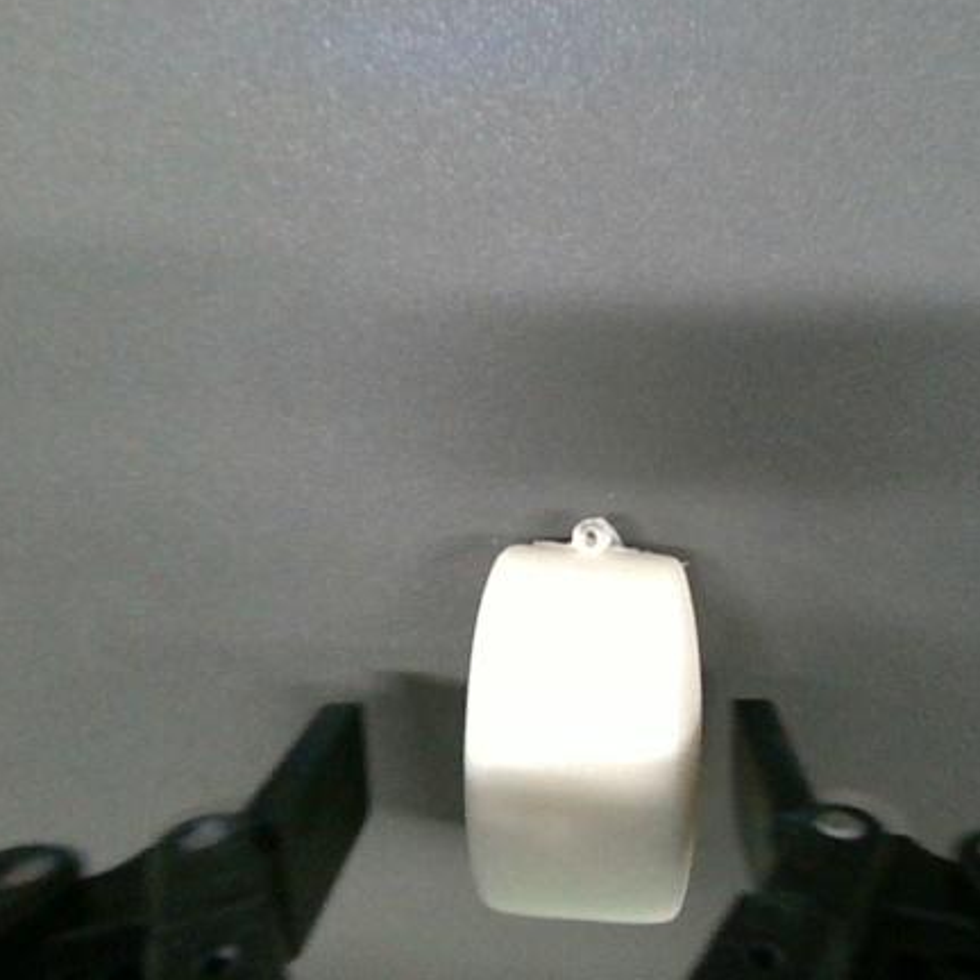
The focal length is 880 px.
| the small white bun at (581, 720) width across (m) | 0.037 |
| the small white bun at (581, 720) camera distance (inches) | 5.3 |
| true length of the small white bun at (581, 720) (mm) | 65 |
